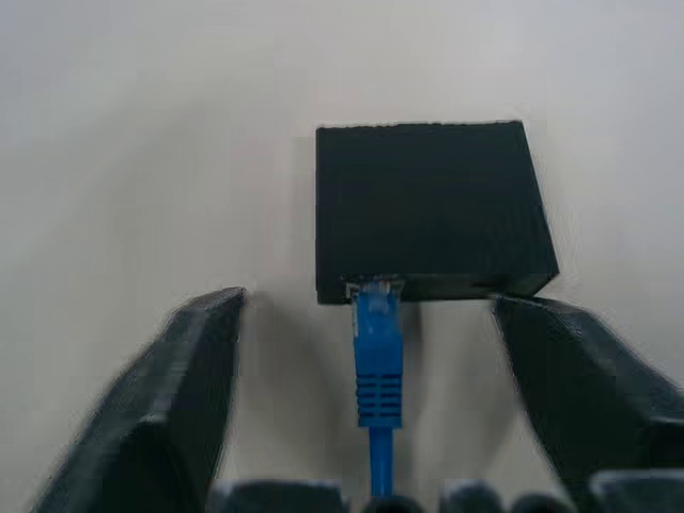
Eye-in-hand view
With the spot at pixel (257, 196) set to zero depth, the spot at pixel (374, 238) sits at -0.9 in.
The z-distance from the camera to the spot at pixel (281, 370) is 4.0 in.
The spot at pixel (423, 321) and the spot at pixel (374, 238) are 1.1 in apart.
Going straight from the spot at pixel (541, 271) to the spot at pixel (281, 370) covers 2.5 in.
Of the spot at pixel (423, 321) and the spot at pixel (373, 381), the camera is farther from the spot at pixel (423, 321).
